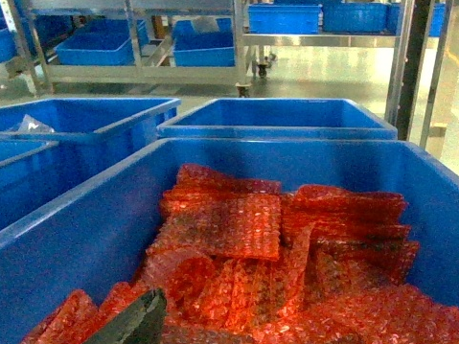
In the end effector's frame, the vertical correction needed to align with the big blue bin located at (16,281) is 88mm down.
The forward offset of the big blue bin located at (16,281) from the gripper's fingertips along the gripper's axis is 109mm.
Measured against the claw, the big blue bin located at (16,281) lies left.
